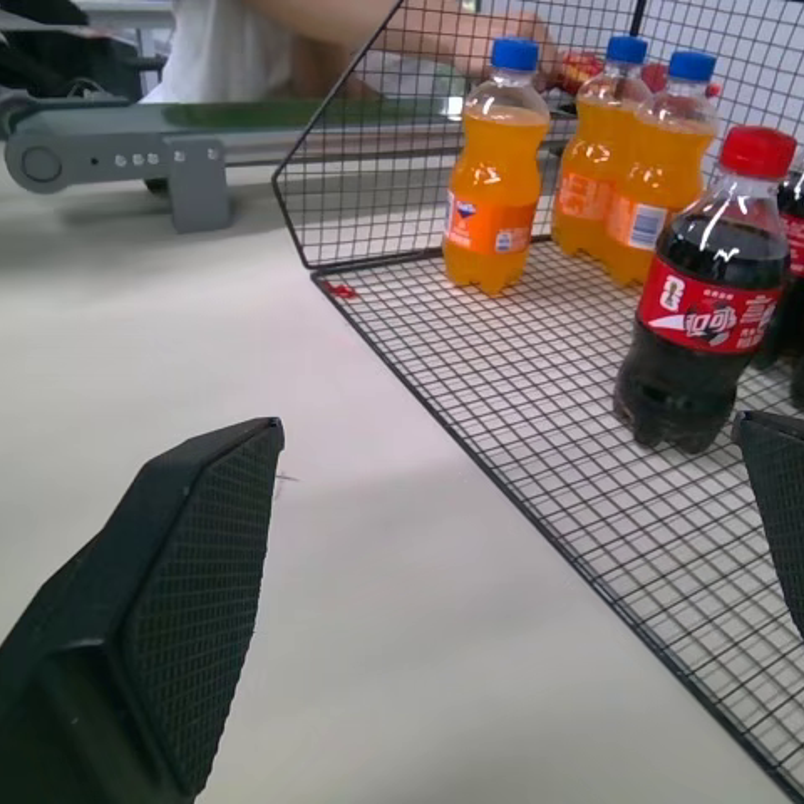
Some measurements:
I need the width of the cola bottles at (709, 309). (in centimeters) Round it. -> Around 7 cm across.
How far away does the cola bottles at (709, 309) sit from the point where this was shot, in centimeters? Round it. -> 32 cm or so.
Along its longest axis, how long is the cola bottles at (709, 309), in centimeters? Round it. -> That's around 16 cm.
